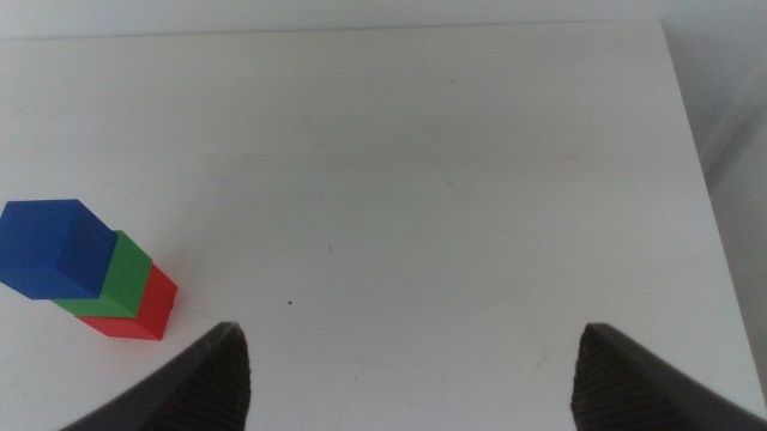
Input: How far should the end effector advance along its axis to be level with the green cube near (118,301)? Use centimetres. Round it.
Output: 25 centimetres.
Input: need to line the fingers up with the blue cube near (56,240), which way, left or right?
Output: Left.
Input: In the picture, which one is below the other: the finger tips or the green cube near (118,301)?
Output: The finger tips.
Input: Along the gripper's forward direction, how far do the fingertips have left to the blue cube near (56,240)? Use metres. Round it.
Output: 0.22 metres.
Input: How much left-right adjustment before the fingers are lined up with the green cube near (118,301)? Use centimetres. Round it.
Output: 20 centimetres left.
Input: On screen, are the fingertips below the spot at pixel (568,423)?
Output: No.
